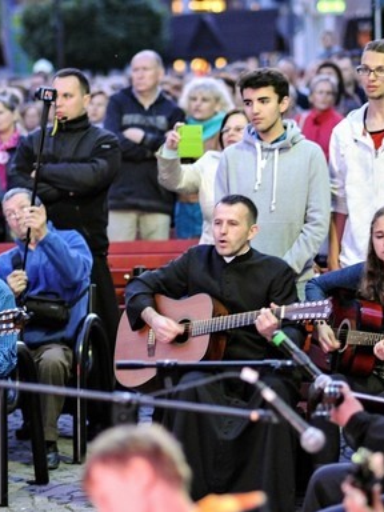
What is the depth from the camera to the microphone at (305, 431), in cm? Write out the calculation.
Edges: (242, 368), (322, 449)
Actual span across the line of sight: about 37.4 cm
Apparent span = sqrt((322 - 242)^2 + (449 - 368)^2) = 114 px
Focal length: about 1610 px
Distance = focal length * actual span / apparent span = 1610 * 37.4 / 114 = 528.2 cm
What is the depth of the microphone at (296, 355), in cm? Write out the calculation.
Edges: (275, 330), (327, 380)
Actual span across the line of sight: about 28.2 cm
Apparent span = sqrt((327 - 275)^2 + (380 - 330)^2) = 72 px
Distance = focal length * actual span / apparent span = 1610 * 28.2 / 72 = 630.6 cm
